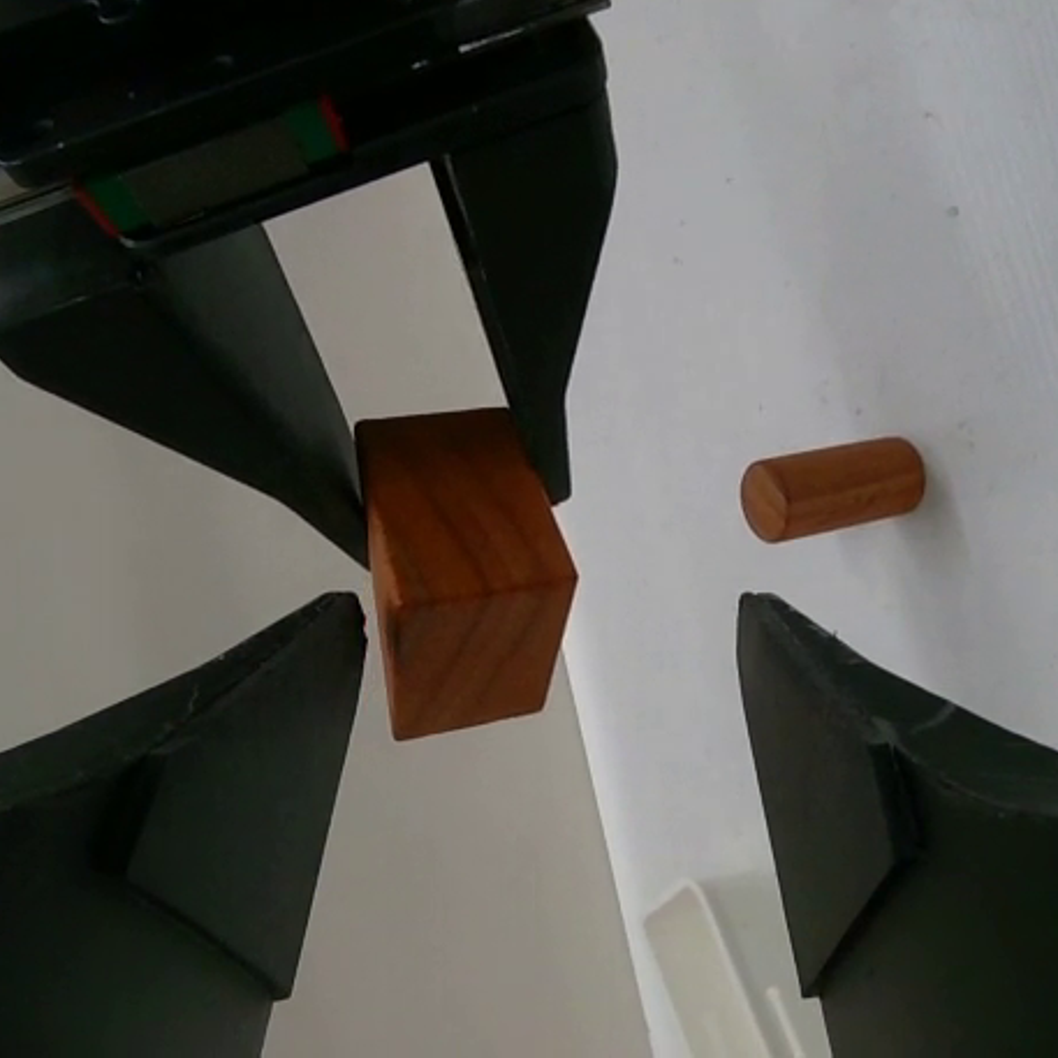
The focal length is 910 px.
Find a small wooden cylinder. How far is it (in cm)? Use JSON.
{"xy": [832, 489], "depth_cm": 30.2}
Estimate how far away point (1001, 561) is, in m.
0.292
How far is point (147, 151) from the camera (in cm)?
9.8
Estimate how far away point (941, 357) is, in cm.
30.1
